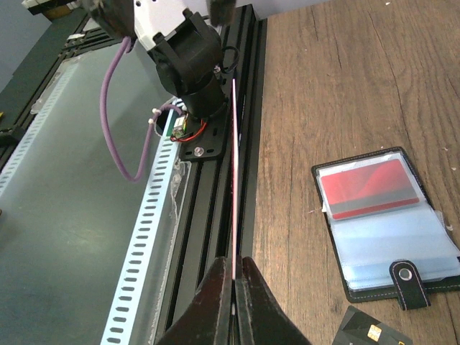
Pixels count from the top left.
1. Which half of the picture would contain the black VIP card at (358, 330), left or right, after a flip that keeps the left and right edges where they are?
Right.
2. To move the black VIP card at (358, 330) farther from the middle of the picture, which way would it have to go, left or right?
Right.
